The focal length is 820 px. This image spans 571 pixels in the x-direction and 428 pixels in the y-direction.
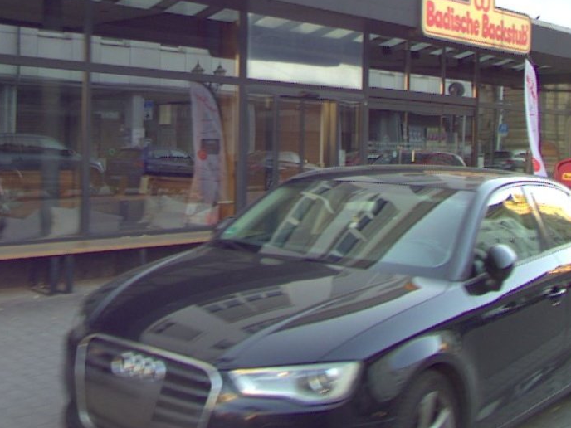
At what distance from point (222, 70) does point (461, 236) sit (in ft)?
21.2

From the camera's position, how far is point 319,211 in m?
5.58

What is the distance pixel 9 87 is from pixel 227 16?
15.8 feet

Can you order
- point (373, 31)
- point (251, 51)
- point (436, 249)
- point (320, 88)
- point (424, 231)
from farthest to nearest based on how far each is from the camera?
point (373, 31)
point (320, 88)
point (251, 51)
point (424, 231)
point (436, 249)

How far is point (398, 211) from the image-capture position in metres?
6.34

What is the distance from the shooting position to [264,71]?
10501 millimetres

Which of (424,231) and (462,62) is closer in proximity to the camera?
(424,231)

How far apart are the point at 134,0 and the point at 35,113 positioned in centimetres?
367

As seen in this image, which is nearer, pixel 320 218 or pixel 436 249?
pixel 436 249

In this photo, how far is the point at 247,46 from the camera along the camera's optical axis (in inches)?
397

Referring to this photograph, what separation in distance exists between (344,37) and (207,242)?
7.60 meters

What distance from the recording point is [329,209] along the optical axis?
5.52 m

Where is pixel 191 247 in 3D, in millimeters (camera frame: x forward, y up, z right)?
(4479, -179, -514)

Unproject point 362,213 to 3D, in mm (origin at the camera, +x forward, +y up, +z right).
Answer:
(4658, 5, 391)

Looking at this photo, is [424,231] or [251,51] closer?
[424,231]

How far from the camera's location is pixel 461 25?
10.8 meters

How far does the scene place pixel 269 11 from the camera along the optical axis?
30.0ft

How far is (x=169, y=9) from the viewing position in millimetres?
10911

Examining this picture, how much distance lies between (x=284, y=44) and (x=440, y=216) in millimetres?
5553

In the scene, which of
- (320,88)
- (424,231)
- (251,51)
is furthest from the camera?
(320,88)

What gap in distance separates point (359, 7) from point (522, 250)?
5.35 m

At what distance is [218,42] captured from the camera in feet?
32.8

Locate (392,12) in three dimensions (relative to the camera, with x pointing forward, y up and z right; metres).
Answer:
(9.56, 2.18, 1.16)
